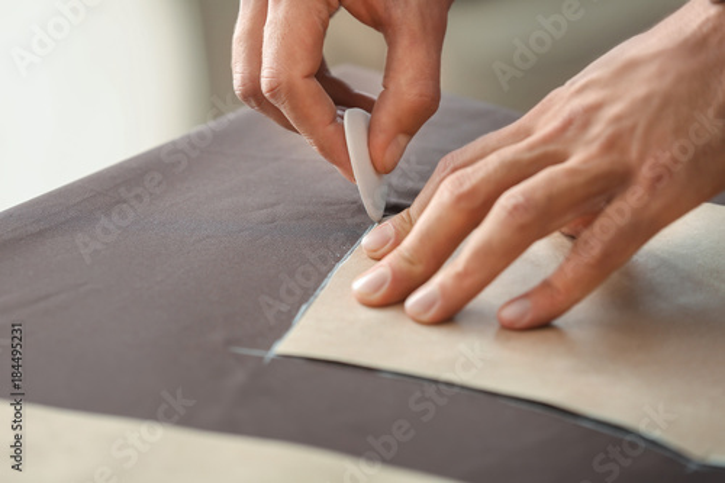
The surface at (566, 145): more than 0.2 m from the lens or not?
(A) Yes
(B) No
Answer: (A) Yes
How much distance separates the camera from the white chalk piece at (364, 164)?
(A) 1.04 m
(B) 0.27 m
(C) 2.06 m
(D) 0.53 m
Answer: (D) 0.53 m
Can you see whether the surface at (176, 171) or the surface at (677, 327) is farther from the camera?
(A) the surface at (677, 327)
(B) the surface at (176, 171)
Answer: (B) the surface at (176, 171)
Roughly how far is the white chalk piece at (364, 164) from the surface at (176, 171) in the actual scene?
(A) 0.07 m
(B) 0.11 m
Answer: (B) 0.11 m
What is the distance between the camera and the surface at (25, 358)?
(A) 0.22 m
(B) 0.44 m
(C) 0.11 m
(D) 0.06 m
Answer: (B) 0.44 m
The surface at (566, 145) is how far from the surface at (25, 358)?
(A) 0.07 m
(B) 0.22 m
(C) 0.13 m
(D) 0.37 m
Answer: (B) 0.22 m
